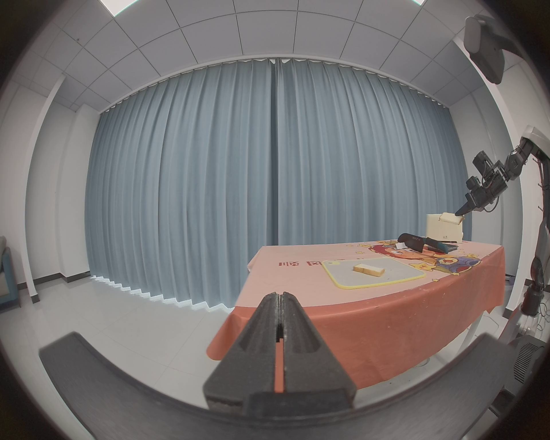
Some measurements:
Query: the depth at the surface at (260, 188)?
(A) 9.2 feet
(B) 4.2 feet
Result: (B)
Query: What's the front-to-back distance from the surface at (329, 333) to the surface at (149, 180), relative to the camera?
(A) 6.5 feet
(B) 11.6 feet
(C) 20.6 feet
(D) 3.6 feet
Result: (D)
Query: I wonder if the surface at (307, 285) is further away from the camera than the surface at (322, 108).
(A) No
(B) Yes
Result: (A)
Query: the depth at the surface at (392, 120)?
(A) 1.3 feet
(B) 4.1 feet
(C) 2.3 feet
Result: (B)
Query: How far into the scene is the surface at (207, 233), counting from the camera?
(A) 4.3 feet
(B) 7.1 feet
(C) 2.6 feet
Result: (A)
